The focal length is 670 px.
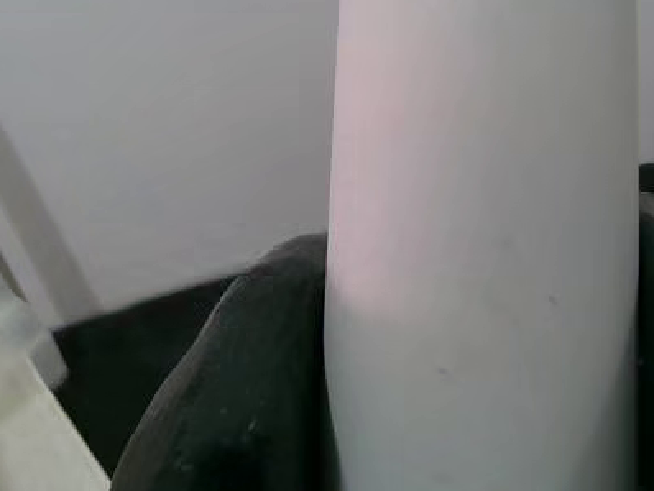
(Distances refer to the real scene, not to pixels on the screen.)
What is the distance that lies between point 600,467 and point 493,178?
30mm

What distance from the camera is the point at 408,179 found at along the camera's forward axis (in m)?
0.06

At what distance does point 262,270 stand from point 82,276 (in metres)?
0.50

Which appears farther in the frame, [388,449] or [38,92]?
[38,92]

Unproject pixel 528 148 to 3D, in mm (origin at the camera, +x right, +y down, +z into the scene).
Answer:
(19, -9, 60)

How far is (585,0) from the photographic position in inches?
2.37

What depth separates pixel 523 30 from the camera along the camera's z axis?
0.06 meters

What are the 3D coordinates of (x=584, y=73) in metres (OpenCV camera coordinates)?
(0.025, -0.017, 0.060)

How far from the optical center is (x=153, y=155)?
1.636 ft

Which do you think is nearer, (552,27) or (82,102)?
(552,27)

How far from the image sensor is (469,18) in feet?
0.20

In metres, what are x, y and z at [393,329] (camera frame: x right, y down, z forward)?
(0.007, 0.008, 0.064)

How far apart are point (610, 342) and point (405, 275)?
0.85 inches

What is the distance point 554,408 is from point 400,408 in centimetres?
1.5

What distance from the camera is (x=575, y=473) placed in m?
0.06

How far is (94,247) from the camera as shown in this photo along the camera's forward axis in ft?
1.74

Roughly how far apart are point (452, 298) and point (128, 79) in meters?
0.46

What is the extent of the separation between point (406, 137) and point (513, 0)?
16 millimetres

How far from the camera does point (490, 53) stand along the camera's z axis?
0.06 meters

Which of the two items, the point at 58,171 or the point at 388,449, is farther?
the point at 58,171

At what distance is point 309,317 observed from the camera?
7.0 cm
